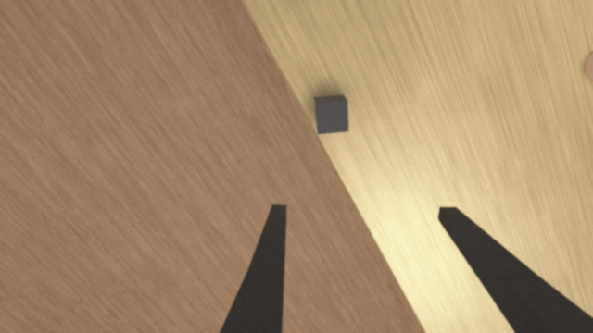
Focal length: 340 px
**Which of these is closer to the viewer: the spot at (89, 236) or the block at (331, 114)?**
block at (331, 114)

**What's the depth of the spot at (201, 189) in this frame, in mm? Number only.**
1001

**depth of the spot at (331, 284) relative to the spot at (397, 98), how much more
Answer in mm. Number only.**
862

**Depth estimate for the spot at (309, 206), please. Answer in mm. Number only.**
1024

